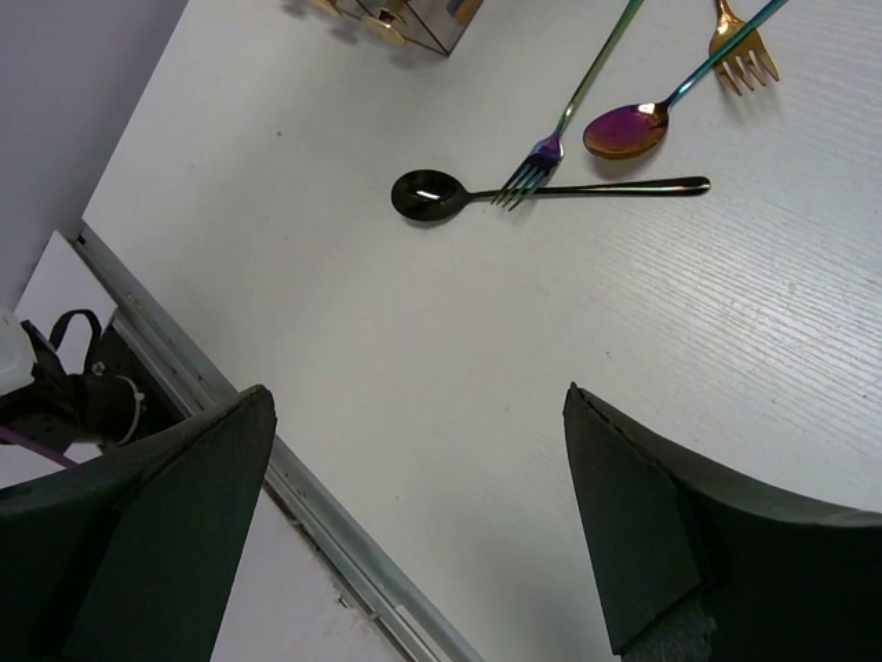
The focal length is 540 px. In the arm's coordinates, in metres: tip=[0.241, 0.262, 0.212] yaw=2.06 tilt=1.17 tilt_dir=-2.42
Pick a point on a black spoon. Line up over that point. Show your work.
Black spoon: at (427, 196)
Going straight down, the gripper lands at: (592, 433)
Gap right in the image ≈ -0.100 m
Gap up in the image ≈ 0.166 m
Image right, in the arm's axes = (cos(yaw), sin(yaw)) = (cos(2.06), sin(2.06)) = (-0.470, 0.883)
Image up, in the arm's axes = (-sin(yaw), cos(yaw)) = (-0.883, -0.470)
Move = gap right × image right + gap up × image up = -0.100 × (-0.470, 0.883) + 0.166 × (-0.883, -0.470) = (-0.100, -0.166) m
Goal = tip + move = (0.241, 0.262) + (-0.100, -0.166) = (0.141, 0.096) m
Length of the move = √((-0.100)² + (-0.166)²) = 0.194 m
Lined up to begin with (within 0.02 m)? 0.194 ≥ 0.02, so no
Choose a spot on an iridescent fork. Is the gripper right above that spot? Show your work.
Iridescent fork: at (543, 159)
Going straight down, the gripper lands at: (592, 433)
Gap right in the image ≈ -0.019 m
Gap up in the image ≈ 0.180 m
Image right, in the arm's axes = (cos(yaw), sin(yaw)) = (cos(2.06), sin(2.06)) = (-0.470, 0.883)
Image up, in the arm's axes = (-sin(yaw), cos(yaw)) = (-0.883, -0.470)
Move = gap right × image right + gap up × image up = -0.019 × (-0.470, 0.883) + 0.180 × (-0.883, -0.470) = (-0.150, -0.101) m
Goal = tip + move = (0.241, 0.262) + (-0.150, -0.101) = (0.091, 0.161) m
Length of the move = √((-0.150)² + (-0.101)²) = 0.181 m
Lined up (within 0.02 m)? 0.181 ≥ 0.02, so no
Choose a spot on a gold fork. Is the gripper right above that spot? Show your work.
Gold fork: at (742, 65)
Going straight down, the gripper lands at: (592, 433)
Gap right in the image ≈ 0.101 m
Gap up in the image ≈ 0.208 m
Image right, in the arm's axes = (cos(yaw), sin(yaw)) = (cos(2.06), sin(2.06)) = (-0.470, 0.883)
Image up, in the arm's axes = (-sin(yaw), cos(yaw)) = (-0.883, -0.470)
Move = gap right × image right + gap up × image up = 0.101 × (-0.470, 0.883) + 0.208 × (-0.883, -0.470) = (-0.231, -0.009) m
Goal = tip + move = (0.241, 0.262) + (-0.231, -0.009) = (0.010, 0.253) m
Length of the move = √((-0.231)² + (-0.009)²) = 0.231 m
Lined up (within 0.02 m)? 0.231 ≥ 0.02, so no
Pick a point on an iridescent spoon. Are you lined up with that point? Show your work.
Iridescent spoon: at (626, 131)
Going straight down, the gripper lands at: (592, 433)
Gap right in the image ≈ 0.036 m
Gap up in the image ≈ 0.174 m
Image right, in the arm's axes = (cos(yaw), sin(yaw)) = (cos(2.06), sin(2.06)) = (-0.470, 0.883)
Image up, in the arm's axes = (-sin(yaw), cos(yaw)) = (-0.883, -0.470)
Move = gap right × image right + gap up × image up = 0.036 × (-0.470, 0.883) + 0.174 × (-0.883, -0.470) = (-0.171, -0.050) m
Goal = tip + move = (0.241, 0.262) + (-0.171, -0.050) = (0.070, 0.212) m
Length of the move = √((-0.171)² + (-0.050)²) = 0.178 m
Lined up (within 0.02 m)? 0.178 ≥ 0.02, so no
